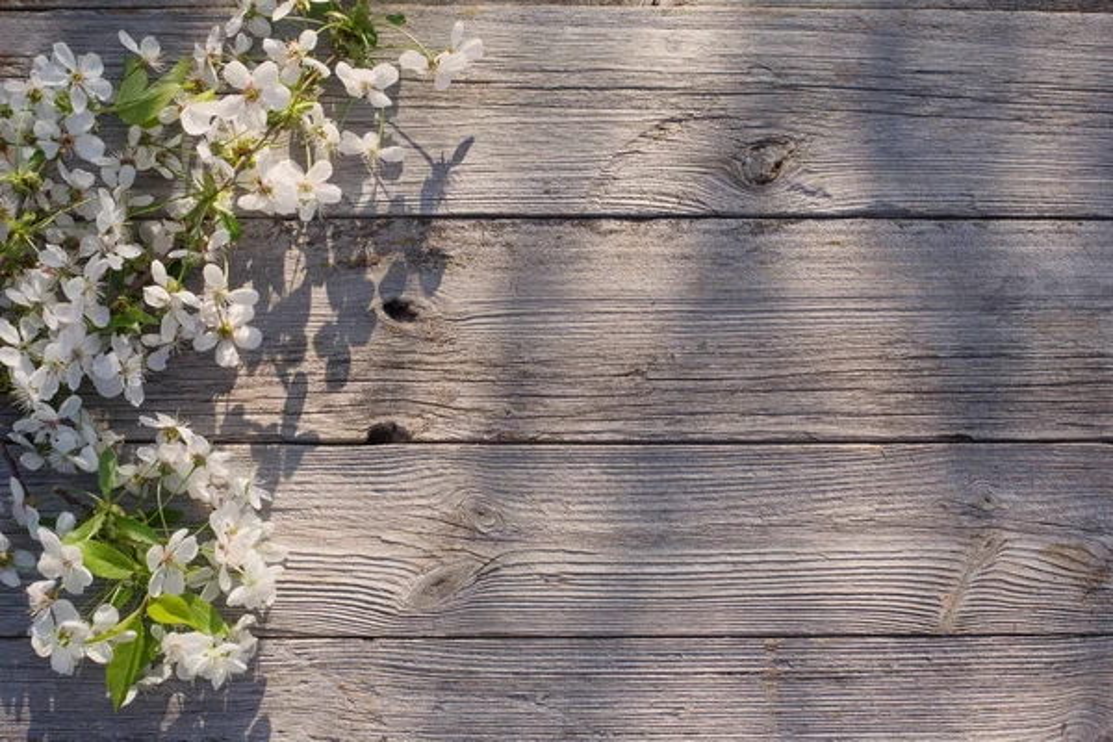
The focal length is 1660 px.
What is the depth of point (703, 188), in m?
0.730
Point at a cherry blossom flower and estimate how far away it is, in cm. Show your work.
Position in the image: (62, 637)
Opposite edges: (60, 601), (62, 674)
Size in the image = √((62 - 60)² + (674 - 601)²) = 73 px
True size ≈ 2.9 cm
Distance from the camera = focal length · true size / size in the image = 1660 · 2.9 / 73 = 65.9 cm
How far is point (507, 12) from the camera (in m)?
0.736
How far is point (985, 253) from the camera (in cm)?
73.3
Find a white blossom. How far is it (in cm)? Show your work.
Position in the image: (171, 564)
Opposite edges: (154, 596), (186, 531)
Size in the image = √((186 - 154)² + (596 - 531)²) = 72 px
True size ≈ 2.9 cm
Distance from the camera = focal length · true size / size in the image = 1660 · 2.9 / 72 = 66.9 cm
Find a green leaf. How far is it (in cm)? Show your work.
Position in the image: (127, 661)
Opposite edges: (114, 705), (141, 618)
Size in the image = √((141 - 114)² + (705 - 618)²) = 91 px
True size ≈ 3.8 cm
Distance from the camera = focal length · true size / size in the image = 1660 · 3.8 / 91 = 69.3 cm
